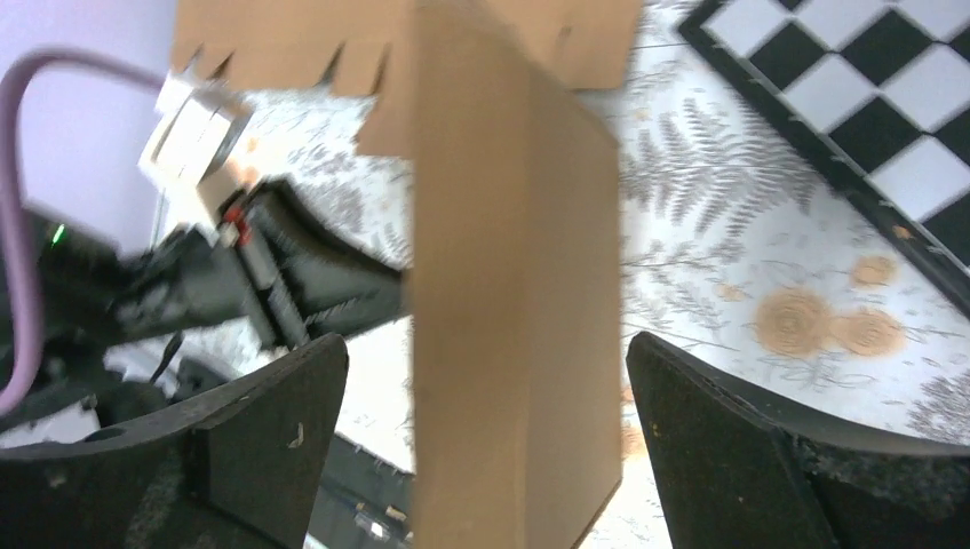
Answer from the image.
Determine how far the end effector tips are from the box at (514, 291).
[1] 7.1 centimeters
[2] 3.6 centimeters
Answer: [1]
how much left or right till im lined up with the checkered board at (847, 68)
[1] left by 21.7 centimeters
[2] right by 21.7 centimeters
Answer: [2]
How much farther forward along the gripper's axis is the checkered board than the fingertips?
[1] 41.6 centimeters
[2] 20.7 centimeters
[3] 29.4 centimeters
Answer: [2]
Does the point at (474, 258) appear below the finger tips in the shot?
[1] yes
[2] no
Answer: [2]
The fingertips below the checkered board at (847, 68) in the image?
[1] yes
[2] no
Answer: [1]
